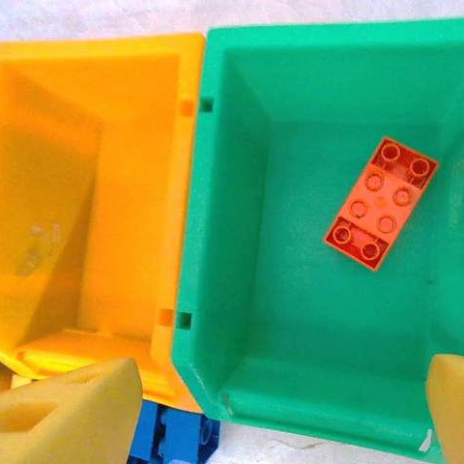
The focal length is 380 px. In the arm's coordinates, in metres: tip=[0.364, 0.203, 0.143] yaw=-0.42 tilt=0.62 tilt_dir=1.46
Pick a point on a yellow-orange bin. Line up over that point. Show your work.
Yellow-orange bin: at (79, 193)
Going straight down, the gripper lands at: (330, 323)
Offset right in the image ≈ -0.158 m
Offset up in the image ≈ 0.082 m
Image right, in the arm's axes = (cos(yaw), sin(yaw)) = (cos(-0.42), sin(-0.42)) = (0.913, -0.408)
Image up, in the arm's axes = (-sin(yaw), cos(yaw)) = (0.408, 0.913)
Move = offset right × image right + offset up × image up = -0.158 × (0.913, -0.408) + 0.082 × (0.408, 0.913) = (-0.111, 0.139) m
Goal = tip + move = (0.364, 0.203) + (-0.111, 0.139) = (0.253, 0.342) m
Distance to move = √((-0.111)² + 0.139²) = 0.178 m
Already lined up (within 0.02 m)? 0.178 ≥ 0.02, so no
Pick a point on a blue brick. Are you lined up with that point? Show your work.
Blue brick: at (180, 436)
Going straight down, the gripper lands at: (330, 323)
Offset right in the image ≈ -0.079 m
Offset up in the image ≈ -0.057 m
Image right, in the arm's axes = (cos(yaw), sin(yaw)) = (cos(-0.42), sin(-0.42)) = (0.913, -0.408)
Image up, in the arm's axes = (-sin(yaw), cos(yaw)) = (0.408, 0.913)
Move = offset right × image right + offset up × image up = -0.079 × (0.913, -0.408) + (-0.057) × (0.408, 0.913) = (-0.095, -0.020) m
Goal = tip + move = (0.364, 0.203) + (-0.095, -0.020) = (0.269, 0.183) m
Distance to move = √((-0.095)² + (-0.020)²) = 0.097 m
Lined up (within 0.02 m)? 0.097 ≥ 0.02, so no
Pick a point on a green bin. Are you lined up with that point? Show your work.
Green bin: at (263, 320)
Going straight down, the gripper lands at: (330, 323)
Offset right in the image ≈ -0.039 m
Offset up in the image ≈ 0.002 m
Image right, in the arm's axes = (cos(yaw), sin(yaw)) = (cos(-0.42), sin(-0.42)) = (0.913, -0.408)
Image up, in the arm's axes = (-sin(yaw), cos(yaw)) = (0.408, 0.913)
Move = offset right × image right + offset up × image up = -0.039 × (0.913, -0.408) + 0.002 × (0.408, 0.913) = (-0.035, 0.018) m
Goal = tip + move = (0.364, 0.203) + (-0.035, 0.018) = (0.329, 0.221) m
Distance to move = √((-0.035)² + 0.018²) = 0.039 m
Lined up (within 0.02 m)? 0.039 ≥ 0.02, so no
